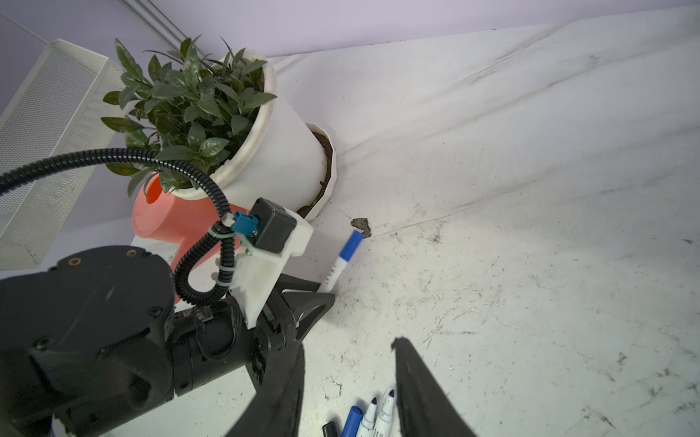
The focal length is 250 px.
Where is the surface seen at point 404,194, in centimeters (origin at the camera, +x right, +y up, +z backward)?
(7.1, 2.2, -29.4)

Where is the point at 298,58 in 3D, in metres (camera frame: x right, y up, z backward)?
(-0.089, 0.274, -0.465)

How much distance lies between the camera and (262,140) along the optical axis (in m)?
0.226

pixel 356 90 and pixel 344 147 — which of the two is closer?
pixel 344 147

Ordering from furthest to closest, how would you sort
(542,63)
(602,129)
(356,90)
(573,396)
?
(356,90) > (542,63) > (602,129) > (573,396)

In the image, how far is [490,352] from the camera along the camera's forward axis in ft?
0.708

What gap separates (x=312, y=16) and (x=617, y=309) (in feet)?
1.616

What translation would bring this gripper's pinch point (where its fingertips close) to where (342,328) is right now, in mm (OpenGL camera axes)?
(-5, -71, -183)

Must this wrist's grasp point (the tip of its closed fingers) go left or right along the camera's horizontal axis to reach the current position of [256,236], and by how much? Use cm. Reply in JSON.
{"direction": "left", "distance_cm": 6.7}

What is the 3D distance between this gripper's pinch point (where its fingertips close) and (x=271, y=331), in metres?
0.128

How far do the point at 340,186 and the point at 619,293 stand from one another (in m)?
0.281

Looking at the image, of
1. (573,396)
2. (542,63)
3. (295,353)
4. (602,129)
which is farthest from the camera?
(542,63)

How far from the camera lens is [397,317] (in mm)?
257

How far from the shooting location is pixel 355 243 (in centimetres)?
28.9

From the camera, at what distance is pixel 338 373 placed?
0.265m

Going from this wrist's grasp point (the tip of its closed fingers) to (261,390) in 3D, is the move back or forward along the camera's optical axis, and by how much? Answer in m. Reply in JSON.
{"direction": "back", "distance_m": 0.026}

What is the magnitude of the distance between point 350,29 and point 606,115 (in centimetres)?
33.8

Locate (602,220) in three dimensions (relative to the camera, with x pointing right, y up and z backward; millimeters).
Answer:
(220, -5, -209)

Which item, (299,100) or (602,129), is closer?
(602,129)

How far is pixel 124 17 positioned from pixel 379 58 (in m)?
0.529

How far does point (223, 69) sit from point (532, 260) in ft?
1.125

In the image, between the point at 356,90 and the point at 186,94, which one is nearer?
the point at 186,94

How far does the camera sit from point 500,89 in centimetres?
28.0

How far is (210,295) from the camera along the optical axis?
7.36 inches

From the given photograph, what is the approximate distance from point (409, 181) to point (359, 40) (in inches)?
9.98

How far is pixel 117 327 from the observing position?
12.1 centimetres

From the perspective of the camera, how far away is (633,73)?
0.229m
